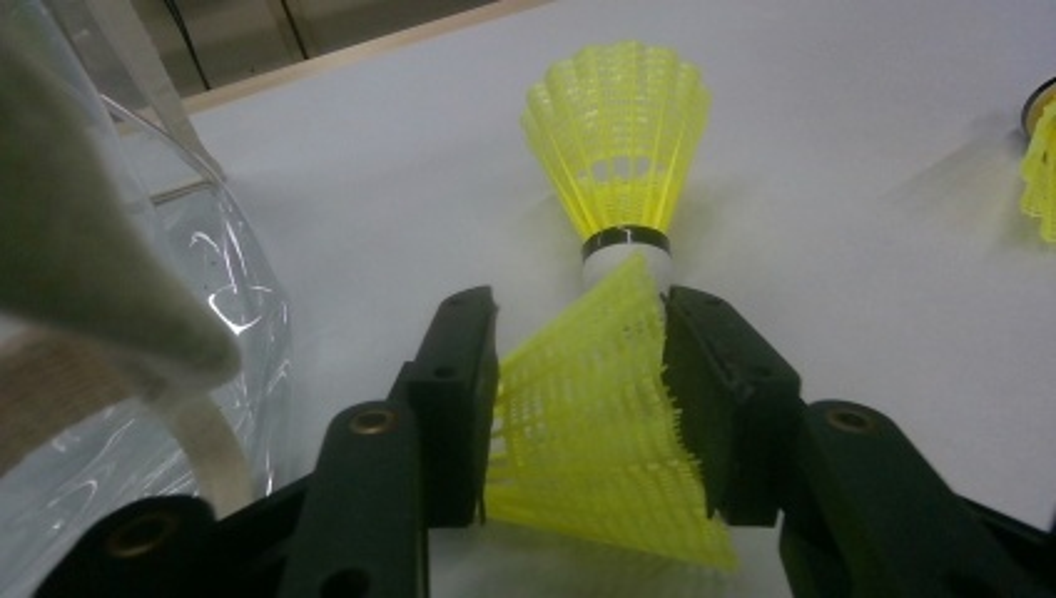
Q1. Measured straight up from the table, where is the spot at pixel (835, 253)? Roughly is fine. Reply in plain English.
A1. It's 0 mm up.

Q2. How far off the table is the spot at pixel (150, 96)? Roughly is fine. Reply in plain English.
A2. It's 50 mm up.

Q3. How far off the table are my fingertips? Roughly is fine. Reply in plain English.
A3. The tips are 41 mm up.

